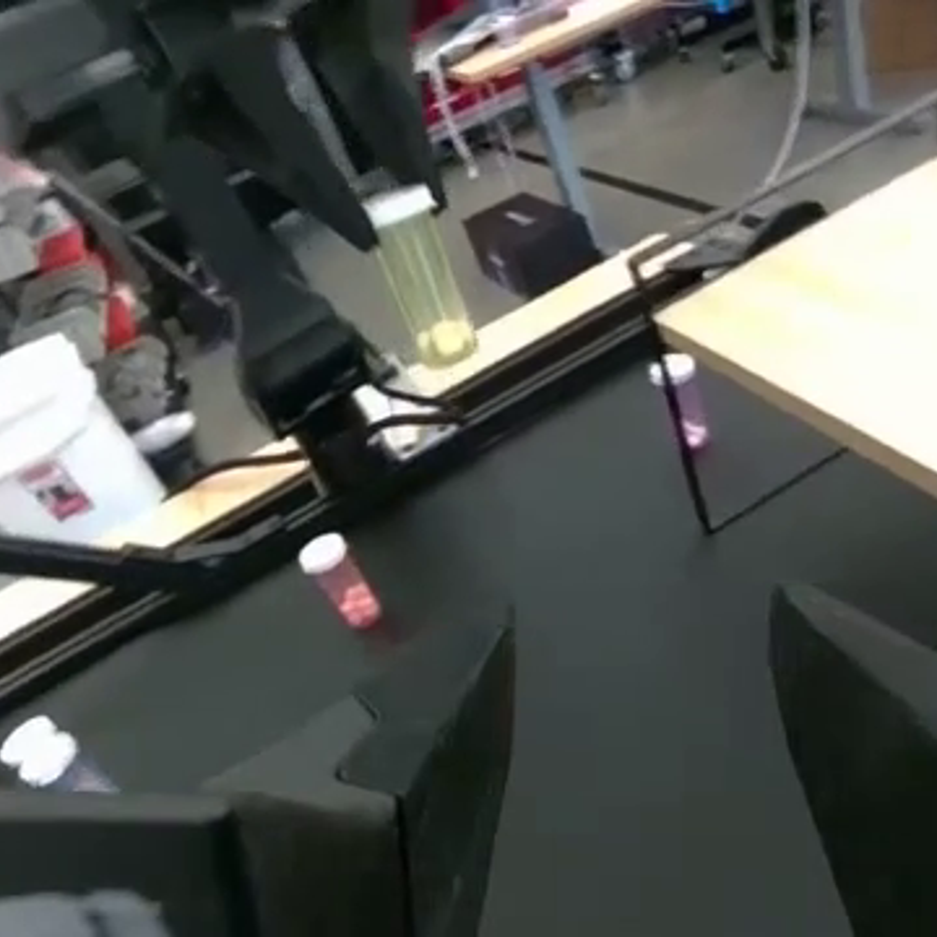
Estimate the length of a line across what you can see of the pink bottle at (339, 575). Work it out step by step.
Real span ≈ 6.3 cm
Edges: (313, 542), (375, 619)
Span in pixels = sqrt((375 - 313)^2 + (619 - 542)^2) = 99 px
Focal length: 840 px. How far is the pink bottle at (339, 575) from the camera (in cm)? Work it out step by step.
Depth = focal length * real span / span in pixels = 840 * 6.3 / 99 = 53.5 cm
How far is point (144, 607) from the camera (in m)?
0.592
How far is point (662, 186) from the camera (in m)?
3.249
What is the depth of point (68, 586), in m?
0.663
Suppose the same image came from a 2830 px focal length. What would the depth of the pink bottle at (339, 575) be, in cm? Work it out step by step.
Depth = focal length * real span / span in pixels = 2830 * 6.3 / 99 = 180.1 cm
